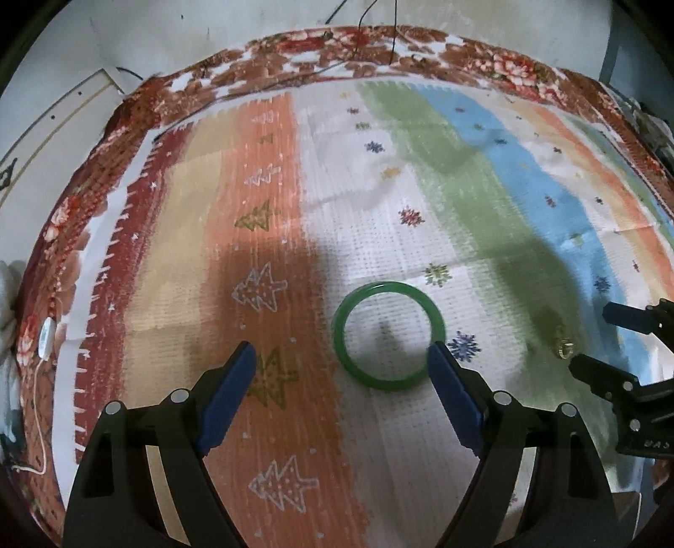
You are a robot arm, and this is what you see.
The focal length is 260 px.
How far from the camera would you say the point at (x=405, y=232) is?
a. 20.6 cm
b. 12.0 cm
a. 20.6 cm

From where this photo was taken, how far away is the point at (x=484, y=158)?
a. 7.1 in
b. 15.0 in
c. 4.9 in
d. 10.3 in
d. 10.3 in

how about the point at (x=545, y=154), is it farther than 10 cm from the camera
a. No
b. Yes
b. Yes

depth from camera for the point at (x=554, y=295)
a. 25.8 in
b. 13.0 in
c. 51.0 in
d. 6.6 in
d. 6.6 in

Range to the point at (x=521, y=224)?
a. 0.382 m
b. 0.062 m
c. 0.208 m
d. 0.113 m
c. 0.208 m

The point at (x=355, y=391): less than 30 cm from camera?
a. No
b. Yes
b. Yes

